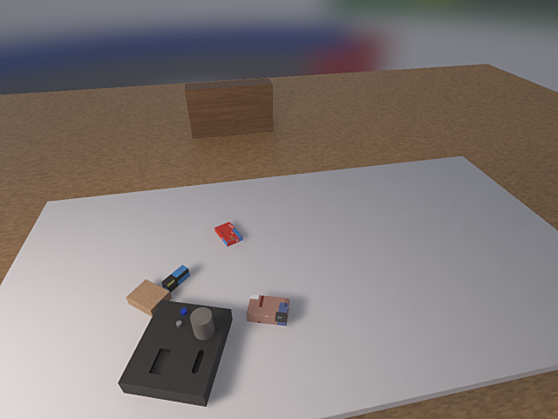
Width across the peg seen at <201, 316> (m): 0.045 m
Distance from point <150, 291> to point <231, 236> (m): 0.281 m
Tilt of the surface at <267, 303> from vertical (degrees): 90 deg
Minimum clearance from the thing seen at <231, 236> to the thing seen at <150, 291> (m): 0.222 m
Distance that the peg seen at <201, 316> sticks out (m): 0.054 m
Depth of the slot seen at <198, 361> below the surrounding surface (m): 0.017 m
